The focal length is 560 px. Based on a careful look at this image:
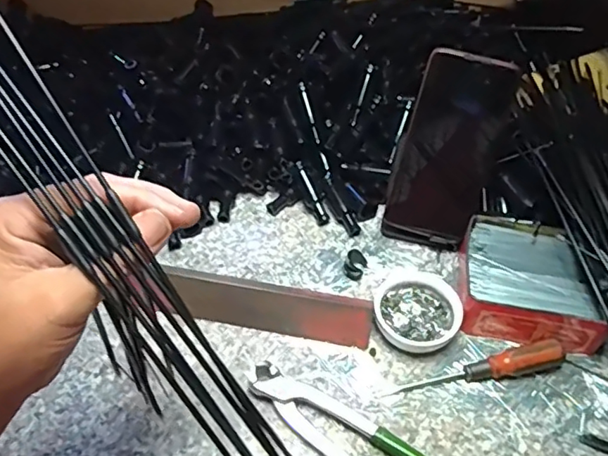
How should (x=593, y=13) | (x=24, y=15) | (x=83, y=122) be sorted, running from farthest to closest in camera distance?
(x=24, y=15) → (x=83, y=122) → (x=593, y=13)

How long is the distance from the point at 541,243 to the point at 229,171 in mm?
313

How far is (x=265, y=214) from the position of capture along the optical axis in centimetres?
58.7

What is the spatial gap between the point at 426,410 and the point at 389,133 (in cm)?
29.1

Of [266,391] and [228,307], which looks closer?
[266,391]

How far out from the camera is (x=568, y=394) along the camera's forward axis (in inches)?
17.63

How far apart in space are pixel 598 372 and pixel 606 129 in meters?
0.229

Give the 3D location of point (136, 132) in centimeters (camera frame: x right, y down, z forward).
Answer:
(-18.5, -10.5, 61.2)

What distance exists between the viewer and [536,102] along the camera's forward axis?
1.839 ft

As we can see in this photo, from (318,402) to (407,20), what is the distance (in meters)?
0.446

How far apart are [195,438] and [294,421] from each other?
76 mm

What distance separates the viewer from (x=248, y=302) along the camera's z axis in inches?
19.37

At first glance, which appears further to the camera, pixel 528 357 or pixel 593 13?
pixel 593 13

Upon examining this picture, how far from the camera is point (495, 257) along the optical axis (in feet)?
1.648

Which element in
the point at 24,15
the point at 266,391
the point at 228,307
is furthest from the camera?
the point at 24,15

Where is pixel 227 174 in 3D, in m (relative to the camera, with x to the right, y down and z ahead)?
(-0.080, -0.056, 0.583)

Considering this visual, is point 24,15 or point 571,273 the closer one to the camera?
point 571,273

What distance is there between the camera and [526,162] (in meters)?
0.525

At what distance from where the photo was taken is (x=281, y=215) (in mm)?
585

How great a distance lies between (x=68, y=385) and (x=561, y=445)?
390 mm

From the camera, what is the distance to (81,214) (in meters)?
0.232

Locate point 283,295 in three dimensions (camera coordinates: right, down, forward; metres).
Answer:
(-0.018, 0.060, 0.491)

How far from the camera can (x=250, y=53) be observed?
0.671m
